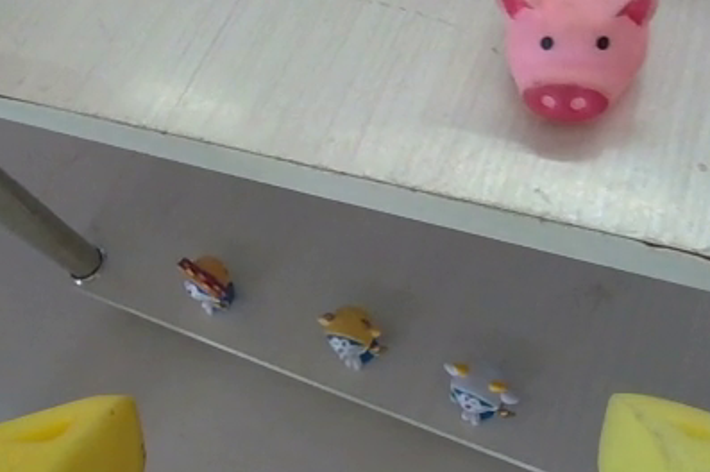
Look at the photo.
In the left-right direction, the pink pig toy at (582, 4) is displaced from the claw by 4.4 centimeters right.
From the end effector fingertips to the small figurine at (355, 340) it is 32.0 centimeters.
The up/down move of the end effector in its own frame that lines it up with the pink pig toy at (582, 4) is 3.9 centimeters up.
From the lens, the pink pig toy at (582, 4) is about 14.5 centimeters away.
